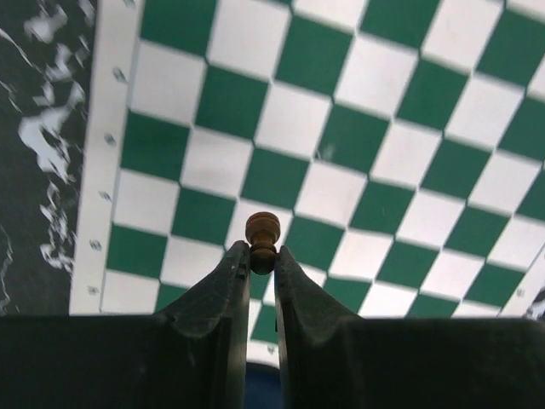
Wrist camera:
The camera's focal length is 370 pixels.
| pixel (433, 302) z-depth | 27.8 cm |
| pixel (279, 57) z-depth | 20.1 cm |
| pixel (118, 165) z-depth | 21.9 cm |
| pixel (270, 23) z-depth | 19.4 cm |
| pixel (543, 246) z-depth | 26.5 cm |
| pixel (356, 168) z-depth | 23.0 cm |
